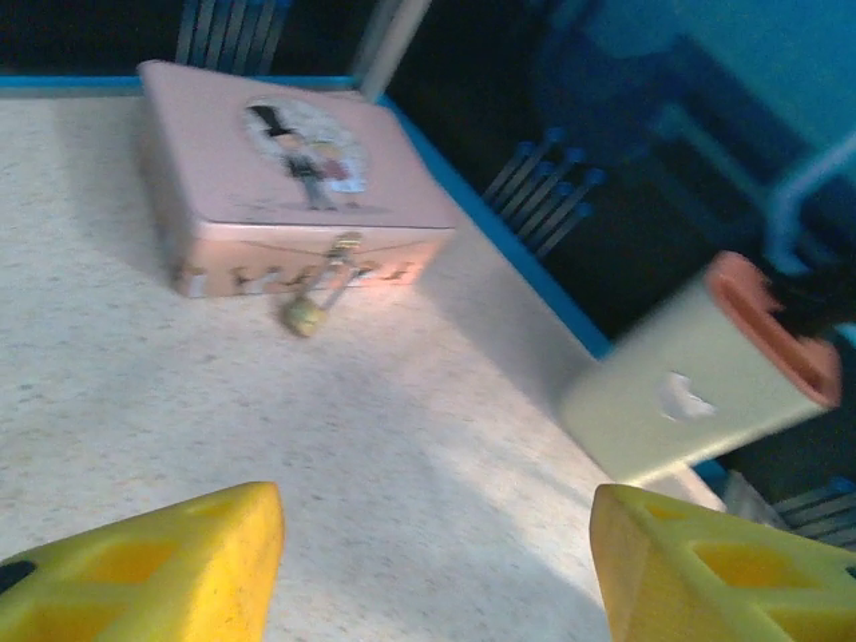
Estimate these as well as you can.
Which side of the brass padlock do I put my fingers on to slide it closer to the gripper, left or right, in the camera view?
left

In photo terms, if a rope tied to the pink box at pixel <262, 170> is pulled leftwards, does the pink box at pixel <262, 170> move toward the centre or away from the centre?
away from the centre

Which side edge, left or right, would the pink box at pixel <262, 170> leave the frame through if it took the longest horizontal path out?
right

